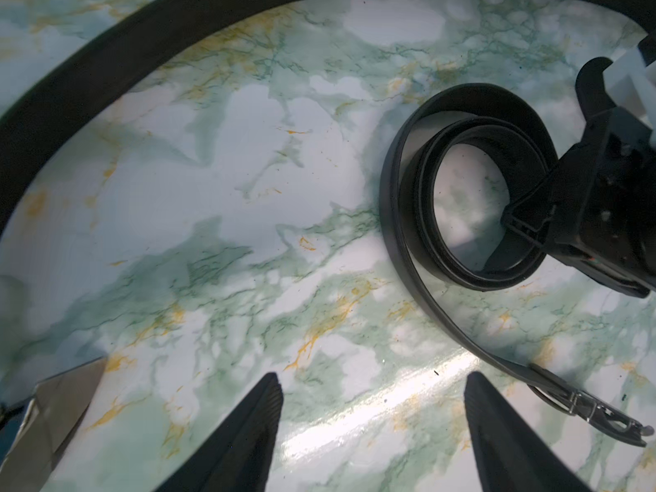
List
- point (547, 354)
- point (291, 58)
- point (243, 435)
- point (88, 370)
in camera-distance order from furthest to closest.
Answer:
point (547, 354), point (291, 58), point (88, 370), point (243, 435)

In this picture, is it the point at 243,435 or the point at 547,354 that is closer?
the point at 243,435

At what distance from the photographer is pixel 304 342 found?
0.191m

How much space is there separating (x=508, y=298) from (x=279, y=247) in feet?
0.602

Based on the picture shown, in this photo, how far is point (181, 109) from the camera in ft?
0.601

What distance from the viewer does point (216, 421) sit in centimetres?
18.4

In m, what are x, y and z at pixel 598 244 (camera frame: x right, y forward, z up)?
(0.123, 0.110, 0.000)

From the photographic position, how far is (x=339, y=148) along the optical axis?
195 mm

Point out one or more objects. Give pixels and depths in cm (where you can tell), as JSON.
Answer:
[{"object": "loose coil", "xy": [469, 139]}, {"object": "small buckle", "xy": [603, 411], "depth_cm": 18.5}]

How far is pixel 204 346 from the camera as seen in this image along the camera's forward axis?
0.602 feet

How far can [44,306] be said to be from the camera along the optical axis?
17.4 cm

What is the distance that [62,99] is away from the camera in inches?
6.44

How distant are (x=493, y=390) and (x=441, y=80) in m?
0.212

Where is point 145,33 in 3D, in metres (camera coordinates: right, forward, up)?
(-0.101, 0.167, 0.113)

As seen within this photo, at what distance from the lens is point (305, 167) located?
192 mm

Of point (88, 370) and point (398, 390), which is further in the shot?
point (398, 390)

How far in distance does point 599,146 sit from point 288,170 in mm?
171
